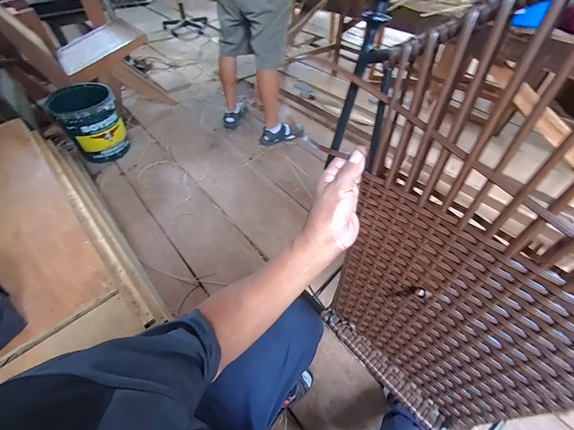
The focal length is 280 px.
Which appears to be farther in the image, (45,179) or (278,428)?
(45,179)

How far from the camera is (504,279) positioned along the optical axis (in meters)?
0.253

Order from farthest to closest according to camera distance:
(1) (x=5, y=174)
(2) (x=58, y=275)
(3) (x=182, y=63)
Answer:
(3) (x=182, y=63)
(1) (x=5, y=174)
(2) (x=58, y=275)

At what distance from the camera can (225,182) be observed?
4.774 ft

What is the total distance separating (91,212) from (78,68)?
107.0 centimetres

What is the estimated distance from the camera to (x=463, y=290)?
0.932 ft

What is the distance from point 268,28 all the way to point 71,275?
1.273m

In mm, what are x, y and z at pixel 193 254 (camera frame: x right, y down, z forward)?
(-417, 176, 1252)

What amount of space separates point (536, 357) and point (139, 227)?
4.439 ft

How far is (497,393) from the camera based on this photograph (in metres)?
0.296

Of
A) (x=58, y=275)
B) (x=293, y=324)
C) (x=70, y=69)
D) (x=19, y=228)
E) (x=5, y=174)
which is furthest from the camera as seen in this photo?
(x=70, y=69)

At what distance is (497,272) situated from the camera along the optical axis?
256 millimetres

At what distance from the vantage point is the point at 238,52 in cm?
148.5

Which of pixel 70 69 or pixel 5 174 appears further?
pixel 70 69

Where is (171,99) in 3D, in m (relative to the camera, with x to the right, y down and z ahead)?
(-0.899, -0.899, 2.187)

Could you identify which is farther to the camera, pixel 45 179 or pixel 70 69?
pixel 70 69

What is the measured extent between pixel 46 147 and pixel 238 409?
1387 mm

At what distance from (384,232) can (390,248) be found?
0.020 metres

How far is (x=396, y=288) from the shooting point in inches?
13.60

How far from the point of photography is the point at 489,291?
0.266 metres

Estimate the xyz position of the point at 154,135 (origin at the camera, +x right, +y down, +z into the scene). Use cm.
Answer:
(-79.6, -47.6, 168.6)

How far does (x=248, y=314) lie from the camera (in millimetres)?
354

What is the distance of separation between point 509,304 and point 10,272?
108.5cm
